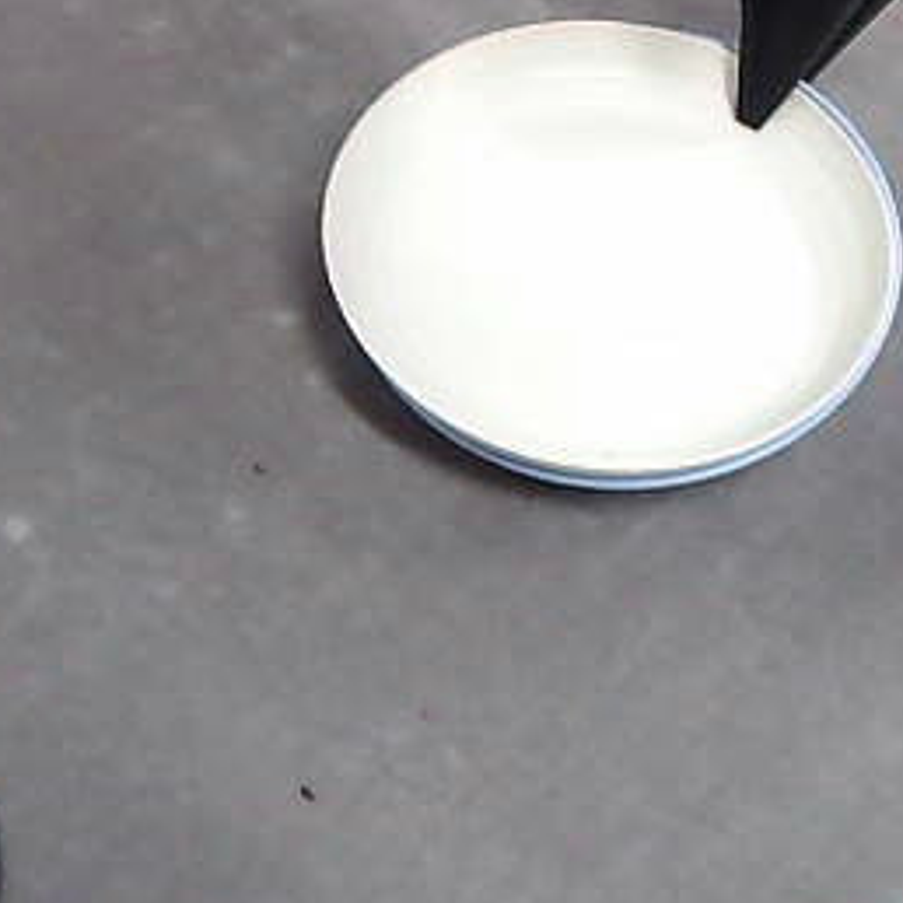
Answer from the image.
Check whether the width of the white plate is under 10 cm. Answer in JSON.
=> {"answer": false}
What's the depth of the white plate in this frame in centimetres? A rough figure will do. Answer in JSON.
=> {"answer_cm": 60}
